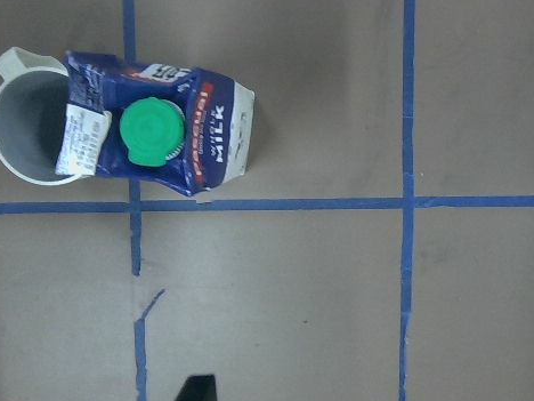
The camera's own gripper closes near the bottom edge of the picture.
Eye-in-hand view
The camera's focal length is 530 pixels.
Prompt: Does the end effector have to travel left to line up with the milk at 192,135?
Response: Yes

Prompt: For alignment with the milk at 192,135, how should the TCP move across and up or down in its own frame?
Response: 0.097 m left, 0.074 m up

